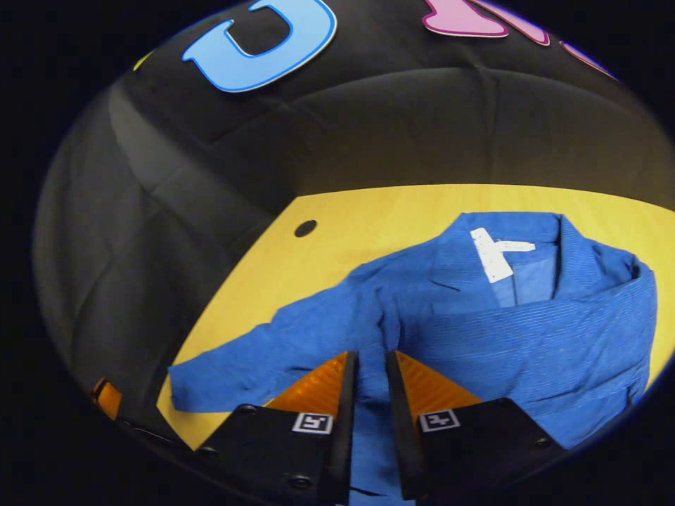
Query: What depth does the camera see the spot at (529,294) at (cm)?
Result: 16.6 centimeters
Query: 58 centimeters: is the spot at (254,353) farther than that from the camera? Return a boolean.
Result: false
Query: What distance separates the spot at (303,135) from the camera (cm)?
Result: 37.9 centimeters
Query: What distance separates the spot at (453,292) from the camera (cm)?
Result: 21.4 centimeters
